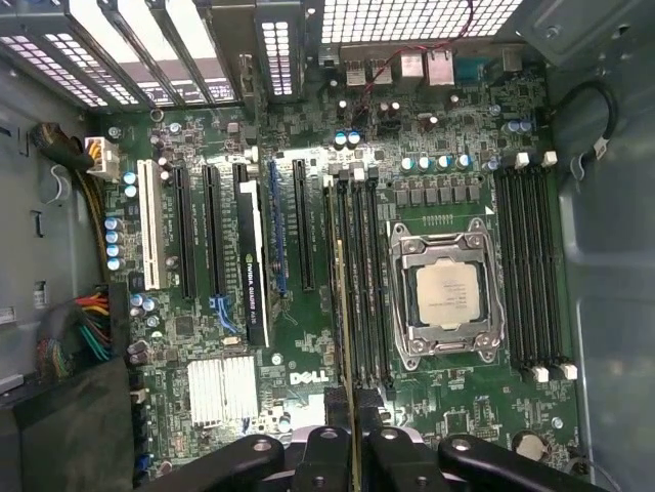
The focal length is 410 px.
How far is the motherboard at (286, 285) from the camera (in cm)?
28.6
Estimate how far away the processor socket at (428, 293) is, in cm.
29.3
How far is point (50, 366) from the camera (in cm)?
20.4
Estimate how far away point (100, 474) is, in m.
0.212
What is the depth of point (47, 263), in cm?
22.3
